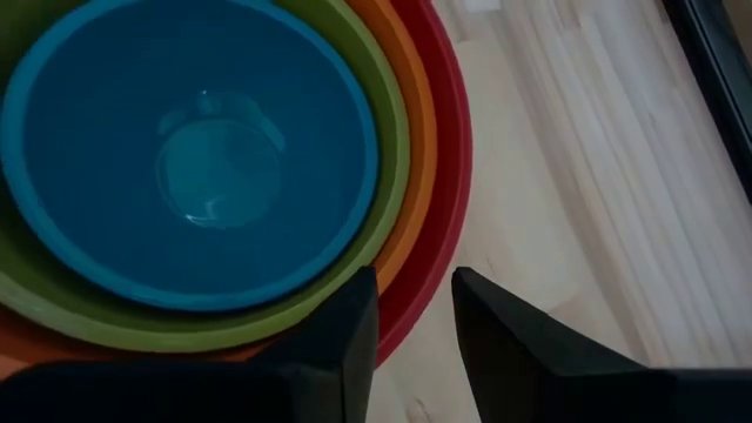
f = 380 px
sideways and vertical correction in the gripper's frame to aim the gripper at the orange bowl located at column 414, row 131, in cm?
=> right: 0.8, up: 2.7
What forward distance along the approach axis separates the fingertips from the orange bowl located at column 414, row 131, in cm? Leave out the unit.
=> 10.1
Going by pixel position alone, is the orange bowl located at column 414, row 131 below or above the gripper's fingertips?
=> Above.
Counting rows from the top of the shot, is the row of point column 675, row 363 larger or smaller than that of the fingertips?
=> Larger.
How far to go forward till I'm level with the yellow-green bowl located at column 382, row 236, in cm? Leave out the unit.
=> 6.9
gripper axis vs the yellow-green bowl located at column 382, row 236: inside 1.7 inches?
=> Yes.
